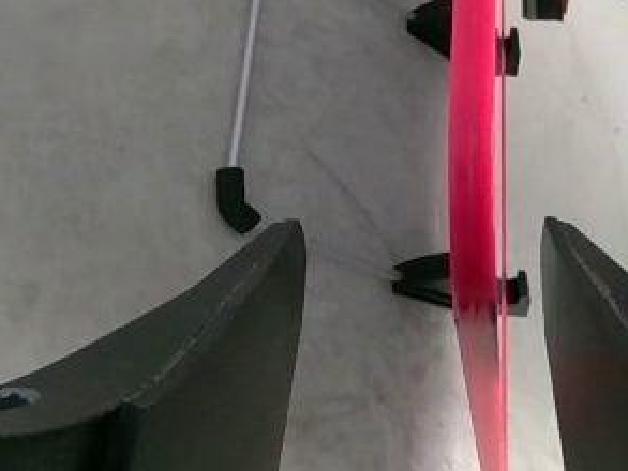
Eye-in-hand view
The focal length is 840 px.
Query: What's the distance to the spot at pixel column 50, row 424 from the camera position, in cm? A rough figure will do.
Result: Its depth is about 7 cm.
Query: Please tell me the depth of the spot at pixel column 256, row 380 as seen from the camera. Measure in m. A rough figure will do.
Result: 0.12 m or so.
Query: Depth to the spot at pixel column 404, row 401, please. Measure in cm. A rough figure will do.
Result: Approximately 37 cm.
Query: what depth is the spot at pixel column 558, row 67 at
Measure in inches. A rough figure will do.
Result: The depth is 22 in.
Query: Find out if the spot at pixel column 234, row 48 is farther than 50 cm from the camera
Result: Nope.
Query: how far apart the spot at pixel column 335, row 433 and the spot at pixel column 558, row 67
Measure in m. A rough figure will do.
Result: I get 0.33 m.
